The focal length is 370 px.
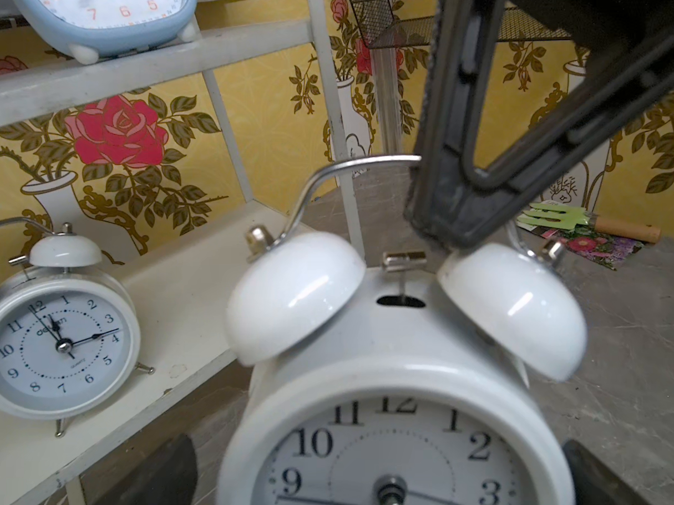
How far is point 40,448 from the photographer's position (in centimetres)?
23.4

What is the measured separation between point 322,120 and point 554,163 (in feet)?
2.61

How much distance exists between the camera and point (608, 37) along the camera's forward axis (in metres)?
0.08

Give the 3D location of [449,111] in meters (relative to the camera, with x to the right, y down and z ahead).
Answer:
(0.022, -0.026, 0.071)

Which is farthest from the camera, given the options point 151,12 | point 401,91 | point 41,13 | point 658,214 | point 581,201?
point 401,91

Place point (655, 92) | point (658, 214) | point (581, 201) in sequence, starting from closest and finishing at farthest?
point (655, 92) → point (658, 214) → point (581, 201)

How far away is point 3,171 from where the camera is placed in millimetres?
531

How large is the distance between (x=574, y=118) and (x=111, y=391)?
10.36 inches

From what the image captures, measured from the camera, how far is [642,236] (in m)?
0.49

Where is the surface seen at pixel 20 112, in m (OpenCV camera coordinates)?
(-0.133, -0.055, 0.168)

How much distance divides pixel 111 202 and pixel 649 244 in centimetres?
81.0

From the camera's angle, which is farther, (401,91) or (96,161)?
(401,91)

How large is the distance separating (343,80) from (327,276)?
83.1 cm

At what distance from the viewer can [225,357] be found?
26.6 cm

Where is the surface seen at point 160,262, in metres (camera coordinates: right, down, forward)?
(-0.173, 0.009, 0.383)

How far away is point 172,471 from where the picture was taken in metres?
0.09

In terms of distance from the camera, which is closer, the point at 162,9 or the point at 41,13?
the point at 41,13

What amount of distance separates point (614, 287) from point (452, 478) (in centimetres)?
49.7

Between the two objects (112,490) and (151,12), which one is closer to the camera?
(112,490)

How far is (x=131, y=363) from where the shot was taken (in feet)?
0.78

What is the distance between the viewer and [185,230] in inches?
27.69

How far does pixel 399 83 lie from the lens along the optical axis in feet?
2.85

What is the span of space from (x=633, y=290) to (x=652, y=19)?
49.1cm
